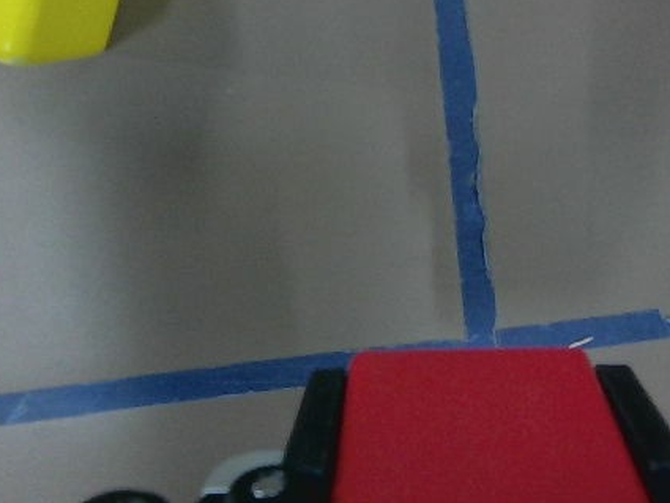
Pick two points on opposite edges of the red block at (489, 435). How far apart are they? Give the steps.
Actual size ≈ 4.5 cm
Endpoints: (342, 435), (620, 435)
Size in pixels = 620 − 342 = 278 px
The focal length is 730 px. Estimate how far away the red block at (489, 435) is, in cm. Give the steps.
Distance from the camera = focal length × actual size ÷ size in pixels = 730 × 4.5 ÷ 278 = 11.8 cm
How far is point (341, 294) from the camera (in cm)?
21.8
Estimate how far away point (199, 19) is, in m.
0.202
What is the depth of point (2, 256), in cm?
21.1
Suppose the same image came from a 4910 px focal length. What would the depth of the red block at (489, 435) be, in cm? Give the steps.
Distance from the camera = focal length × actual size ÷ size in pixels = 4910 × 4.5 ÷ 278 = 79.5 cm
